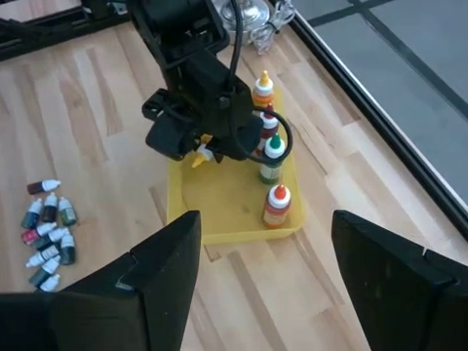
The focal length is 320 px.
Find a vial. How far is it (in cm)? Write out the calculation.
Pixel: (31, 217)
Endpoints: (26, 228), (39, 199)
Size in pixels = sqrt((39 - 26)**2 + (228 - 199)**2) = 32 px
Real size ~ 4.7 cm
Depth = focal length * real size / size in pixels = 320 * 4.7 / 32 = 47.0 cm
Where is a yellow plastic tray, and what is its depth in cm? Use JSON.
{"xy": [219, 189], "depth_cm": 51.5}
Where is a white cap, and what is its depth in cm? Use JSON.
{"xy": [51, 184], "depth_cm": 50.4}
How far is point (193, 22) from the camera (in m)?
0.33
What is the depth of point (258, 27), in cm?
63.9
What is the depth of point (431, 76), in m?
1.75
